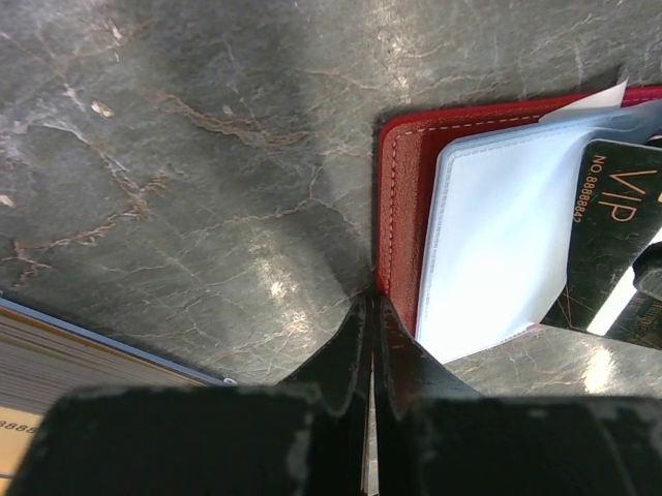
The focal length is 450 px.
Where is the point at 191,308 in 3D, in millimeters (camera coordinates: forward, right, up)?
(137, -40, -18)

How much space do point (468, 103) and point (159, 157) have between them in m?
0.071

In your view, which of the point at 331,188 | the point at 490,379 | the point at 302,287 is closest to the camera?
the point at 331,188

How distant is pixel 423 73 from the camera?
3.79 inches

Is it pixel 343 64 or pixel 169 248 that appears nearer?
pixel 343 64

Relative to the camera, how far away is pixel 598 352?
0.217 metres

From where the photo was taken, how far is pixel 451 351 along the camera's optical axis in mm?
167

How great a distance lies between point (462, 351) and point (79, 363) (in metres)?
0.125

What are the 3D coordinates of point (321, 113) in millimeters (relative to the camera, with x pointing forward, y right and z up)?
(99, -2, 30)

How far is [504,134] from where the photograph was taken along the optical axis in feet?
0.347

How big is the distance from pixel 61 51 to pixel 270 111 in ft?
0.122

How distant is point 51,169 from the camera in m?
0.099

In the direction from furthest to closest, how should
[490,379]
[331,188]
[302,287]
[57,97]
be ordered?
[490,379] > [302,287] > [331,188] > [57,97]

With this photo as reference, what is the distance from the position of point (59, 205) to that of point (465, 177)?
9.4cm

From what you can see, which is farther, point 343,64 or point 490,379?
point 490,379

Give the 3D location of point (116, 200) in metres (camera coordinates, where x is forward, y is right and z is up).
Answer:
(0.107, -0.048, 0.011)

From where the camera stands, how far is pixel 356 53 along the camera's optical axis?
0.299 ft

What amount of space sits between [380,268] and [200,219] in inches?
2.07

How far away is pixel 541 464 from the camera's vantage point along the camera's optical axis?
0.029 m

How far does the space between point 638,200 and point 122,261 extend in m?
0.140

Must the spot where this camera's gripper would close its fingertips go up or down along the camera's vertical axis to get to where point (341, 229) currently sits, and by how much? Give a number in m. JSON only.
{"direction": "up", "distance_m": 0.024}

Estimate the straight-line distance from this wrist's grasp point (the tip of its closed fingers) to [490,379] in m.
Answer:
0.101

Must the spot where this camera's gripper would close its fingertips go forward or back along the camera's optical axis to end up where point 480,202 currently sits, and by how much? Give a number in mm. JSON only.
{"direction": "back", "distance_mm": 33}

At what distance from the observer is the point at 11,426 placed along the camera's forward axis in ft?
0.358

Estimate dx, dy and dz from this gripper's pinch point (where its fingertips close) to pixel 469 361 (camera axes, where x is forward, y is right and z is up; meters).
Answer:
(0.046, 0.047, -0.032)

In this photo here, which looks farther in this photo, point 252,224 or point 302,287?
point 302,287

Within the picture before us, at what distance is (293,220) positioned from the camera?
120 millimetres
